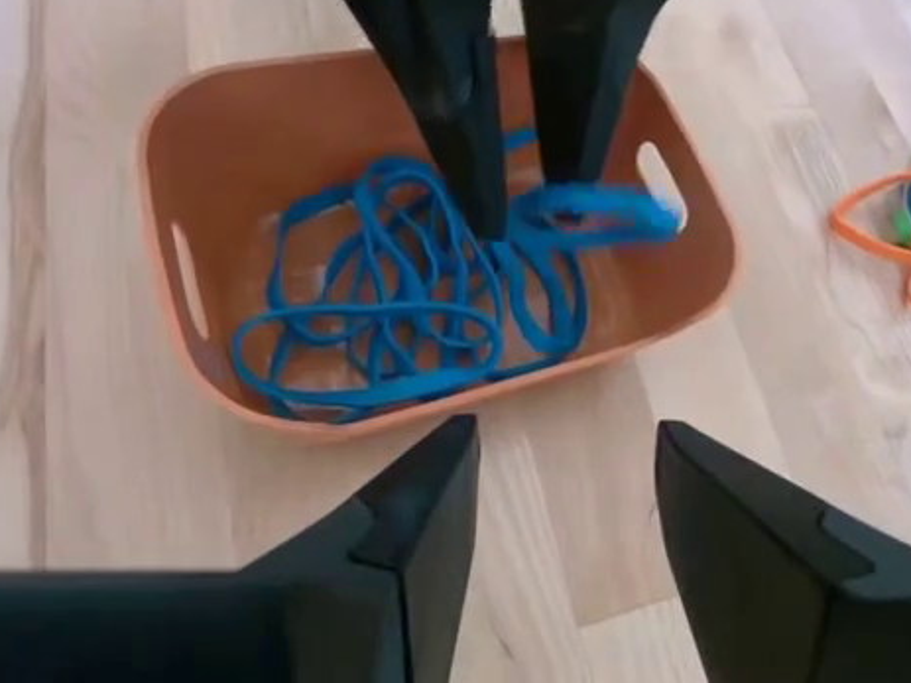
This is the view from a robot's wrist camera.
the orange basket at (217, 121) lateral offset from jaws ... Left by 9.3 cm.
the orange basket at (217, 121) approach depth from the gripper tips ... 8.9 cm.
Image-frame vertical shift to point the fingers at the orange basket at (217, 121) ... Up.
